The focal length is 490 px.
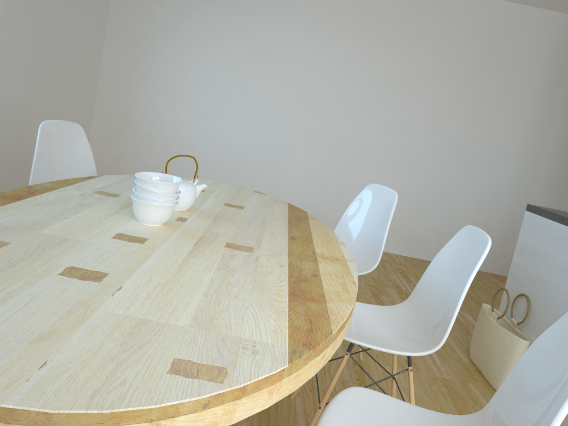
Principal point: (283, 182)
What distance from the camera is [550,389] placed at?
1025mm

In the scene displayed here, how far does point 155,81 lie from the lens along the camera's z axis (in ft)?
16.2

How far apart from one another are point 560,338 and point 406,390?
1414 mm

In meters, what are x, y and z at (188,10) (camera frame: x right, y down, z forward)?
(-0.95, -1.70, 4.85)

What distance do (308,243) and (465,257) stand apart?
0.58 m

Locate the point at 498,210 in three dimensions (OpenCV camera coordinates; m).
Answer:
(2.22, 0.29, 5.08)

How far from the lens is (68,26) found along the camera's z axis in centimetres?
409

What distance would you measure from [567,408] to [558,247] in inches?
71.1

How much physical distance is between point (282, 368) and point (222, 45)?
4.42 m

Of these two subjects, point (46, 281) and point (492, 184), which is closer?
point (46, 281)

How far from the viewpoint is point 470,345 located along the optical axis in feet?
9.44

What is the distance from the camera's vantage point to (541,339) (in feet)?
3.77

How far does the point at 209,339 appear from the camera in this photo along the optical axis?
2.95 feet

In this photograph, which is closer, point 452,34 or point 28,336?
point 28,336

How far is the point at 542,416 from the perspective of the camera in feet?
3.26

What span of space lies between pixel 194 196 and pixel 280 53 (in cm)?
332

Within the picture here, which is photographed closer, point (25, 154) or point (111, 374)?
point (111, 374)

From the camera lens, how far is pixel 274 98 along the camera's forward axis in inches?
195

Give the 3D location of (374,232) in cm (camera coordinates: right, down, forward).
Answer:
(48, 27, 260)

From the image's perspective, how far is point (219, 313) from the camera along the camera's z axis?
1018 mm

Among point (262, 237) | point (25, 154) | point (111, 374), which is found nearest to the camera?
point (111, 374)

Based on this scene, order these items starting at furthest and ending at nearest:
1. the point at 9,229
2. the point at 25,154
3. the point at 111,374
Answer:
1. the point at 25,154
2. the point at 9,229
3. the point at 111,374

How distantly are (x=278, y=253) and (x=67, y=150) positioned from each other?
1.66 meters
